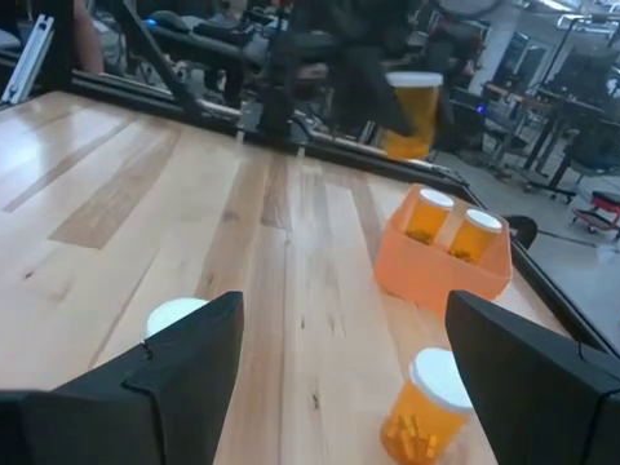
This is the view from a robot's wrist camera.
- deeper of the orange basket near column 441, row 270 and the point at column 602, row 308: the point at column 602, row 308
- the point at column 527, row 275 depth from viewpoint: 56.4 cm
- viewer distance to the point at column 9, row 62: 66.4 cm
